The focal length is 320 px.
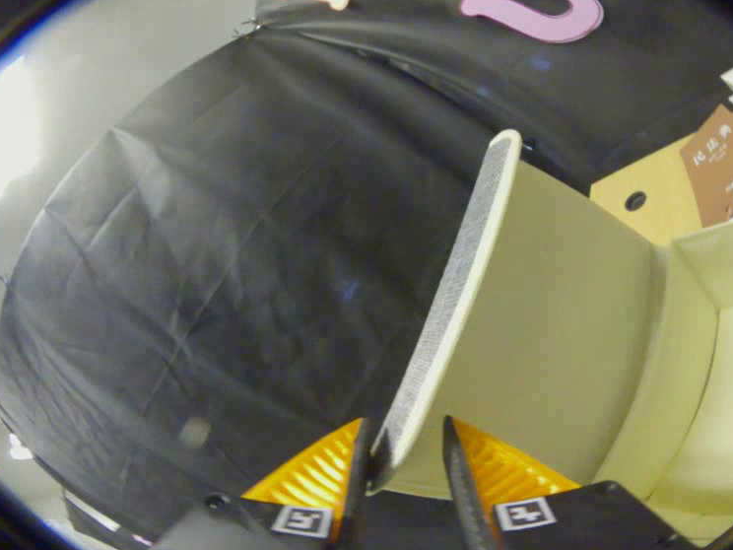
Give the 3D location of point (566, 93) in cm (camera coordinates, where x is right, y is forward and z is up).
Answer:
(47.3, 57.1, 54.3)

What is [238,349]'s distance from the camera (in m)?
0.620

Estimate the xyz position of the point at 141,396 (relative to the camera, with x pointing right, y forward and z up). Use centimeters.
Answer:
(-53.1, 55.8, -30.1)

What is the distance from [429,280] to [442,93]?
2.024ft

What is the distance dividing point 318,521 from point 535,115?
0.960 metres

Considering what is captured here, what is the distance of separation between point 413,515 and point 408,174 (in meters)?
0.917

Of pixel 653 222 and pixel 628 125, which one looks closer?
pixel 653 222

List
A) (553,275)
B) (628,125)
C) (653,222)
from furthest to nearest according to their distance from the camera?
(628,125) > (653,222) > (553,275)

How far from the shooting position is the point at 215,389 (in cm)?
59.5

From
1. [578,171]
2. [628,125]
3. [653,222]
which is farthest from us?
[578,171]

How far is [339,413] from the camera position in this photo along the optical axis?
61.5 cm

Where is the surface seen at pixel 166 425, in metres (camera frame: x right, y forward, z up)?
(-0.472, 0.554, -0.373)

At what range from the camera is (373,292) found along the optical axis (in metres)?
0.670

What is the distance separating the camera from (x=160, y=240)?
0.641m

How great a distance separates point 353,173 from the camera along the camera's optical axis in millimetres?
717

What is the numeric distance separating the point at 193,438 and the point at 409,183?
2.727 feet

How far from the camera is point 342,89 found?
77.5cm

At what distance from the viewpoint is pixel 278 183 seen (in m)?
0.698

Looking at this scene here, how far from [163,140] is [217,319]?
59.0 centimetres

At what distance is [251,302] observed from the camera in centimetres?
64.4

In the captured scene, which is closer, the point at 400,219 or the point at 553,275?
the point at 553,275

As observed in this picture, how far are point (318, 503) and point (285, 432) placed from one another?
0.618 meters

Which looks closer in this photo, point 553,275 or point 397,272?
point 553,275
